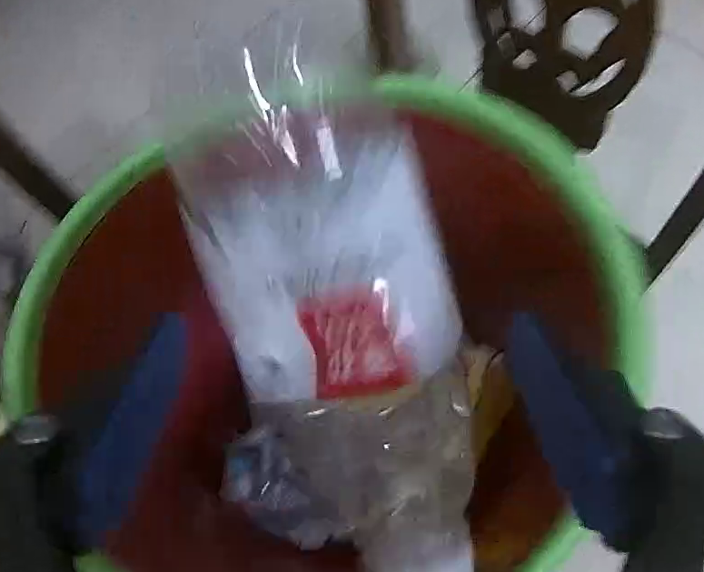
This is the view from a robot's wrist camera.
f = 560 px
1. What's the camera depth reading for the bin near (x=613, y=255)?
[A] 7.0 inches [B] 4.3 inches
[A] 7.0 inches
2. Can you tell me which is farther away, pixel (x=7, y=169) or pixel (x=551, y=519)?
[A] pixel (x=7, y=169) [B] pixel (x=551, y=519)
[A] pixel (x=7, y=169)
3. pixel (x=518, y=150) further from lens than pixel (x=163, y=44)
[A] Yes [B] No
[B] No
